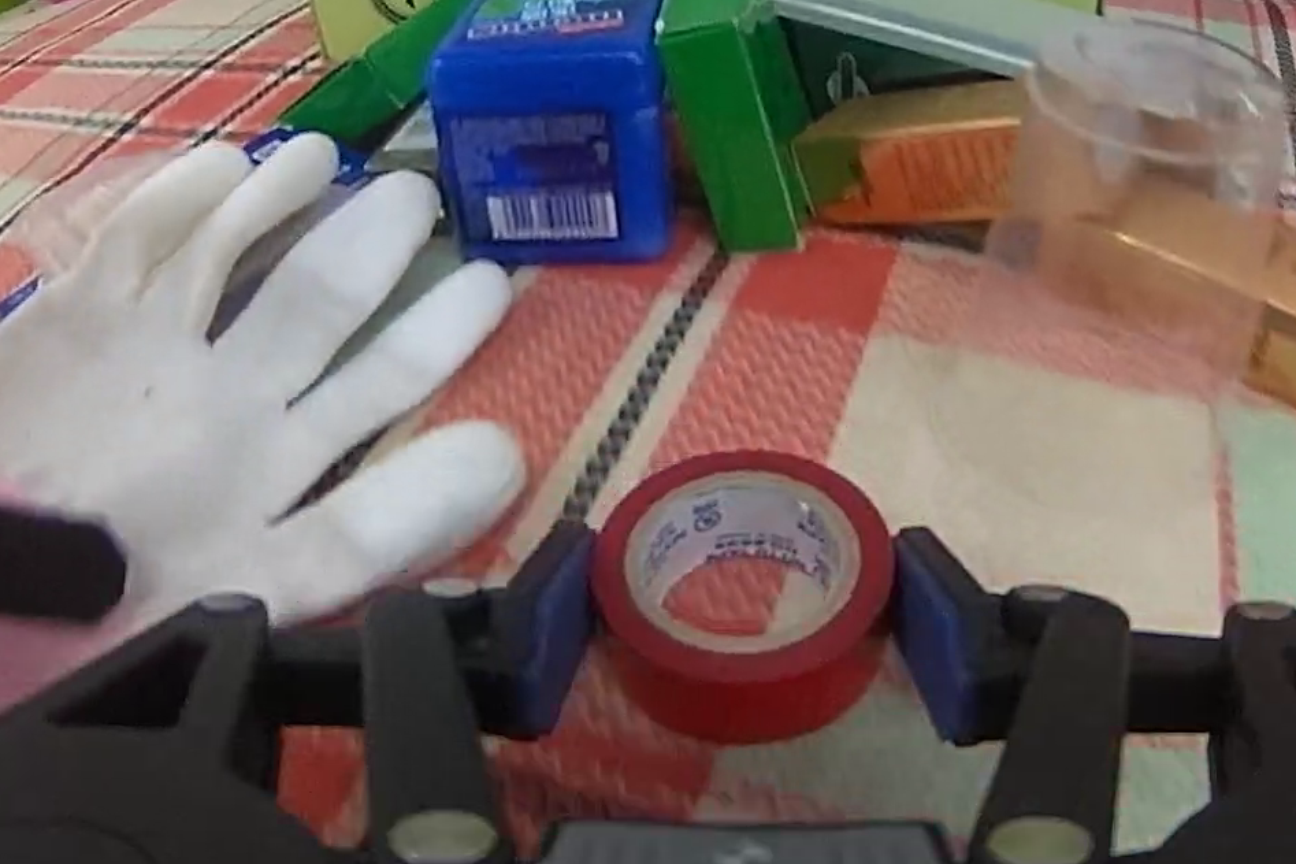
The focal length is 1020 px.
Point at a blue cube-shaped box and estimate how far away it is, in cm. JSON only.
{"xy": [553, 125], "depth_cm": 22.5}
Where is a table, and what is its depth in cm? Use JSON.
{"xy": [1217, 508], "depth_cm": 17.9}
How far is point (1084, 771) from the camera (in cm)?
6.5
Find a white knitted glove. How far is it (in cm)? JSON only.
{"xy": [190, 399], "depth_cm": 18.7}
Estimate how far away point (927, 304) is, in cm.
23.3
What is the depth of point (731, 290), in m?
0.239
